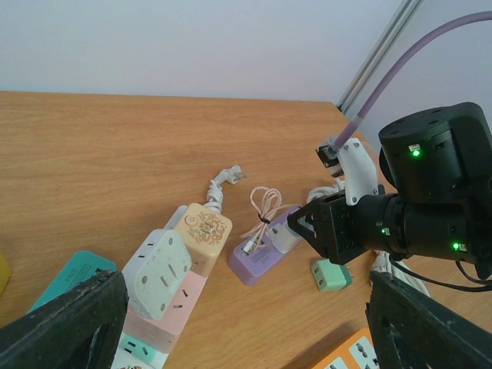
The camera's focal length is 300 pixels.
Query: In a left-right mirrored copy of the photo, which side of the plug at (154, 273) is the purple power strip on, right or left? Return JSON.
Result: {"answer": "left"}
Query: If the camera's near clipping plane were pushed steadily outward, which of the purple power strip or the plug would get clipped first? Return JSON.
Result: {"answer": "the plug"}
Query: Suppose I rotate this shot 90° counterclockwise to make it portrait. Will the purple power strip sit lower or higher in the frame than the plug? Return JSON.
Result: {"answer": "higher"}
